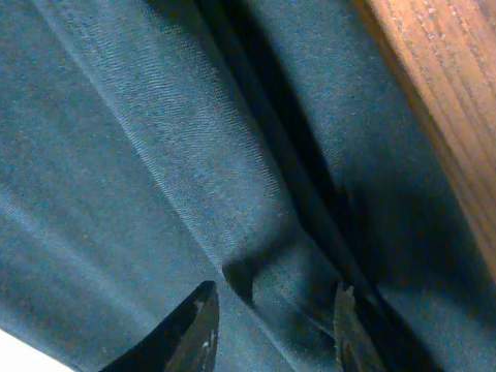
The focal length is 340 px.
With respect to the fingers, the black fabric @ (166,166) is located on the left.
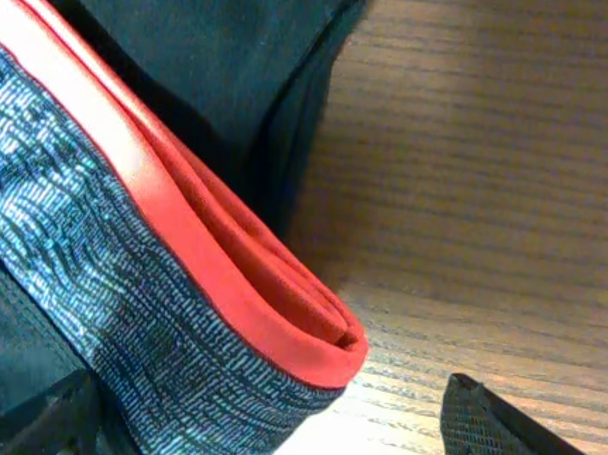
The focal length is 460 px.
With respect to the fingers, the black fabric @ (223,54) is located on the left.
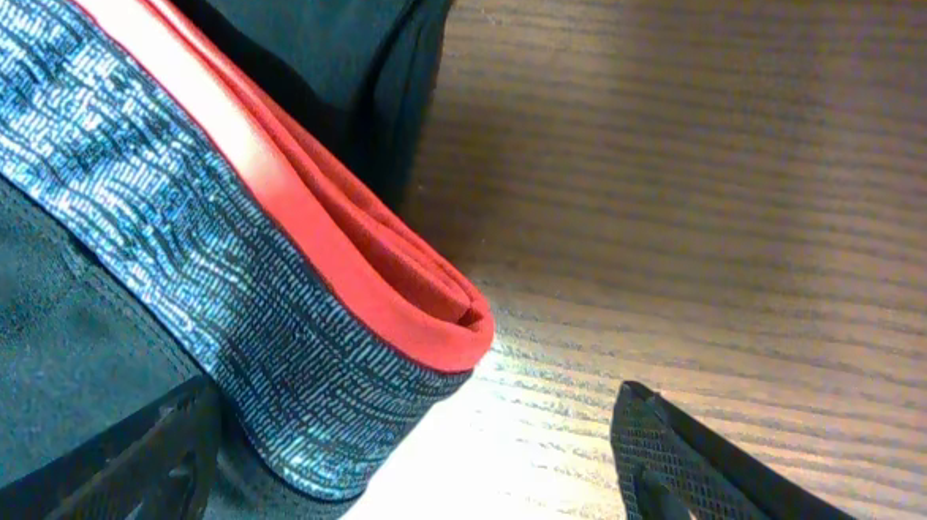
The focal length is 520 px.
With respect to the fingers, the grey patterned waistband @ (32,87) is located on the left.
